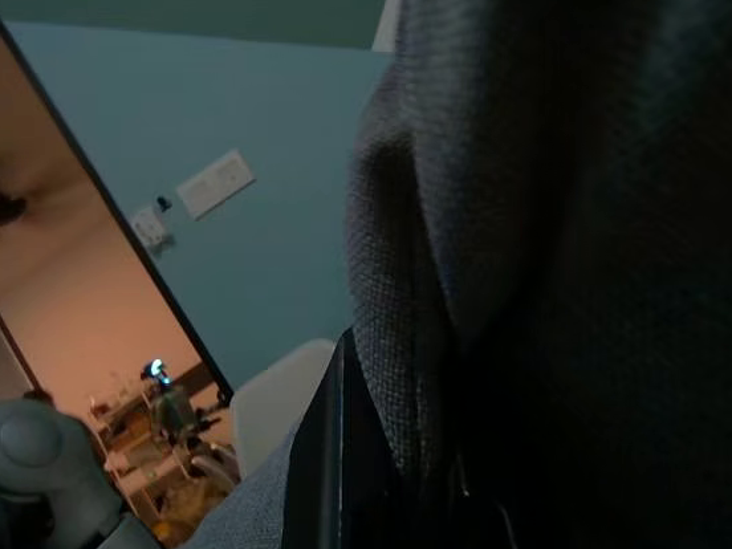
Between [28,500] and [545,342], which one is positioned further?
[28,500]

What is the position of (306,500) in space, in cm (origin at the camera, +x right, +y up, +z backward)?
(-0.7, -2.7, -6.4)

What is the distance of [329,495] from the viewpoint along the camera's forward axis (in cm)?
6.3

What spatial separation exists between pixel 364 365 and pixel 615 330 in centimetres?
3.2

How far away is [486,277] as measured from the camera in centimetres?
6.4

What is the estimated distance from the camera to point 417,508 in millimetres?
68

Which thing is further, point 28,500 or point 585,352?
point 28,500

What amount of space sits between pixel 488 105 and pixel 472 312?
0.03 meters

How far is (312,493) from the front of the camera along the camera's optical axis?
65 mm

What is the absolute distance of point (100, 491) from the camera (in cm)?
32.9

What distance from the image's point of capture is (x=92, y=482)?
0.33 meters

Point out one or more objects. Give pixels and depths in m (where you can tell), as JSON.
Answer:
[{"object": "grey fabric", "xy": [564, 249], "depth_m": 0.061}, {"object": "white chair", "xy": [279, 405]}]

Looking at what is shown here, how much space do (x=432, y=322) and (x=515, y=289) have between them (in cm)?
1.1

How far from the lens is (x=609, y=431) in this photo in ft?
0.23

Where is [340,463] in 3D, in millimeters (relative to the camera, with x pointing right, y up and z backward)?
(-3, -23, -65)

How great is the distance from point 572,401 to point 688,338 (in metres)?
0.02

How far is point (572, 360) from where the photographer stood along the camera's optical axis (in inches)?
2.63
